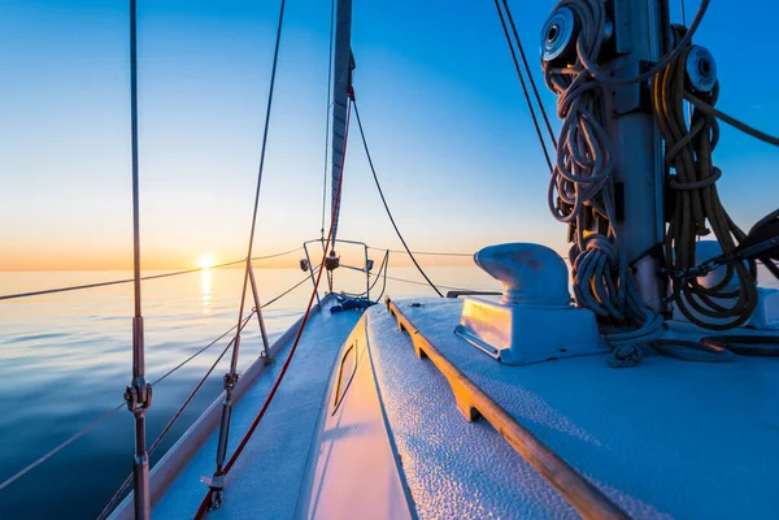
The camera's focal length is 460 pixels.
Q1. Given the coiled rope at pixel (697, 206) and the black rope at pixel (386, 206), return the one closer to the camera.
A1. coiled rope

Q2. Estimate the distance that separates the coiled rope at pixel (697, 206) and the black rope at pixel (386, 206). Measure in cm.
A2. 303.2

